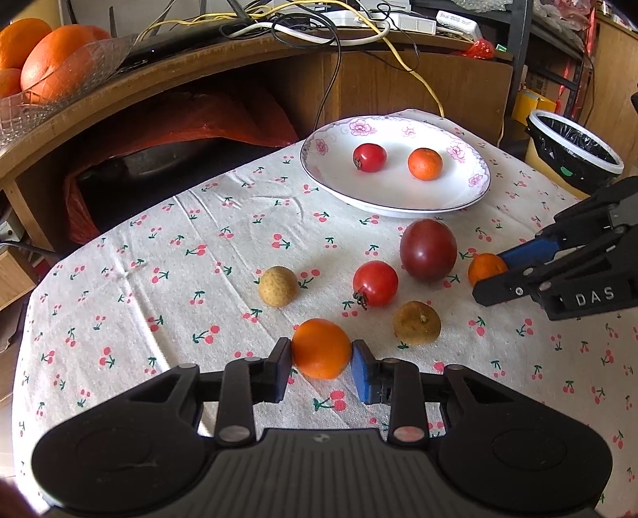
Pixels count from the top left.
The camera sees the point at column 417, row 158 at a depth of 24.9 cm.
The brown longan at pixel column 416, row 322 is at a depth of 15.4 cm.
The camera is separated from the paler longan at pixel column 278, row 287 by 17.6 cm.
Of the cherry-print tablecloth at pixel column 159, row 279 and the point at column 556, row 244, nearest the camera position is the point at column 556, row 244.
Between the point at column 541, row 87 and the point at column 434, row 415, the nearer to the camera turns out to be the point at column 434, row 415.
